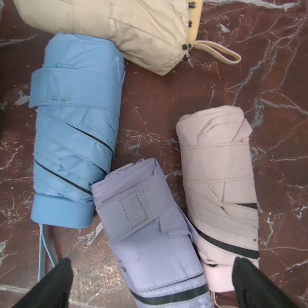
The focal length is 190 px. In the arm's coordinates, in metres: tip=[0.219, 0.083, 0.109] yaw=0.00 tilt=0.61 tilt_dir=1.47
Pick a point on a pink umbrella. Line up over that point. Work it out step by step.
Pink umbrella: at (219, 175)
Spot straight below the gripper: (149, 238)
Offset right in the picture ≈ 0.059 m
Offset up in the picture ≈ 0.049 m
Picture right, in the arm's axes = (cos(yaw), sin(yaw)) = (cos(0.00), sin(0.00)) = (1.000, 0.000)
Picture up, in the arm's axes = (-sin(yaw), cos(yaw)) = (0.000, 1.000)
Move = offset right × picture right + offset up × picture up = 0.059 × (1.000, 0.000) + 0.049 × (0.000, 1.000) = (0.059, 0.049) m
Goal = tip + move = (0.219, 0.083) + (0.059, 0.049) = (0.278, 0.132) m
Distance to move = √(0.059² + 0.049²) = 0.077 m
Lined up to begin with (within 0.02 m)? 0.077 ≥ 0.02, so no
